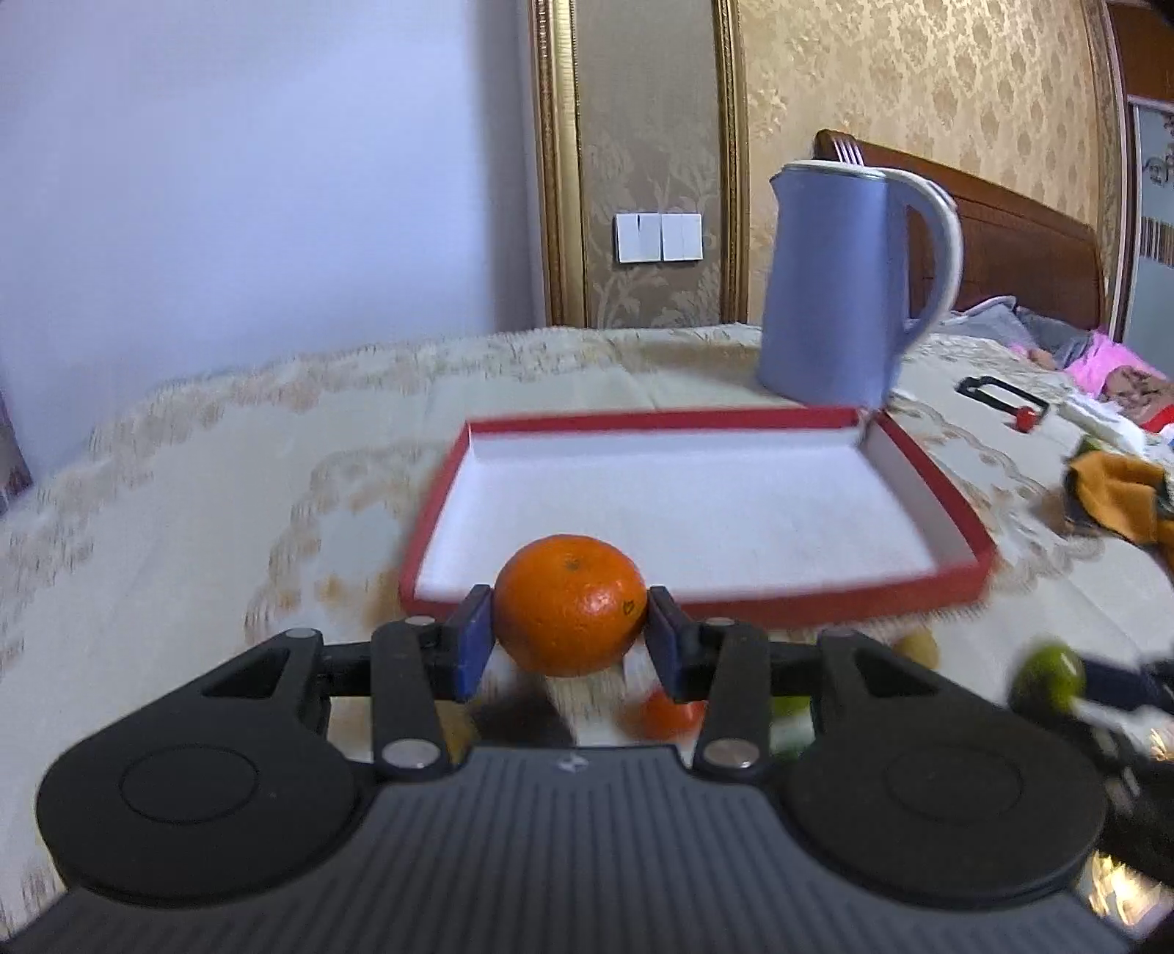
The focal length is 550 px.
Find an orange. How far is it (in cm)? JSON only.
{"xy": [569, 597], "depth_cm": 13.1}
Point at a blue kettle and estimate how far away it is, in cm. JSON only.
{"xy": [837, 326], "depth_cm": 44.5}
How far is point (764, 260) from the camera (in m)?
1.05
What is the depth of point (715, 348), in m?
0.63
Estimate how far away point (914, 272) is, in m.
1.06
